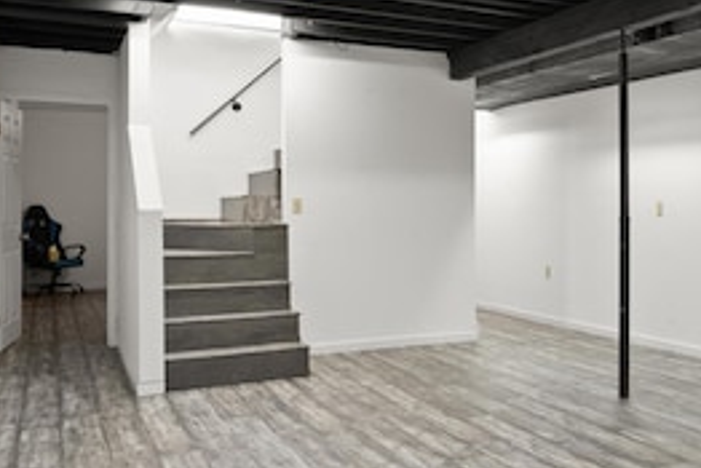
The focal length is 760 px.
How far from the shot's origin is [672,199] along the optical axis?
20.5 ft

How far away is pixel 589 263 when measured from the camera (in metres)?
7.24

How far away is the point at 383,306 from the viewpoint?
6645 mm

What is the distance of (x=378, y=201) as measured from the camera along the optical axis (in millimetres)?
6628

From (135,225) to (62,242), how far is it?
649 cm

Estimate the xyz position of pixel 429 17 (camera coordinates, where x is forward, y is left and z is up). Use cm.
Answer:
(553, -60, 160)

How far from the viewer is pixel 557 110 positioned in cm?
779

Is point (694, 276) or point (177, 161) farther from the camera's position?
point (177, 161)

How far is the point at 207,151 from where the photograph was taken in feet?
24.0

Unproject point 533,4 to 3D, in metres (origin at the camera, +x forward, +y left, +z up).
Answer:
(5.04, -1.27, 1.58)

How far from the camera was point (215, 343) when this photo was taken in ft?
18.5

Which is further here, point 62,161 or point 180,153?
point 62,161

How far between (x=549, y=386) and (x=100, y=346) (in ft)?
13.3

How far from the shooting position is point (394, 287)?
21.9ft

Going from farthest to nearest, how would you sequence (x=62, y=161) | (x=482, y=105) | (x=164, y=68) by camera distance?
(x=62, y=161) > (x=482, y=105) > (x=164, y=68)

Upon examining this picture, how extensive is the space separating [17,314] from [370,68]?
3.93 metres

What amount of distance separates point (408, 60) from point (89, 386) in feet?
11.7

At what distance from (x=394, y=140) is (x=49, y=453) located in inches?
143

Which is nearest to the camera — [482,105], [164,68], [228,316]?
[228,316]

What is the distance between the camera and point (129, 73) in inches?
233

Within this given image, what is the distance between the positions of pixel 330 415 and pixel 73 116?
8.20 metres

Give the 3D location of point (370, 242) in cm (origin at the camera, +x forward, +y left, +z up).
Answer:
(660, -21, -6)

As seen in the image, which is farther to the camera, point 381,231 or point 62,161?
point 62,161
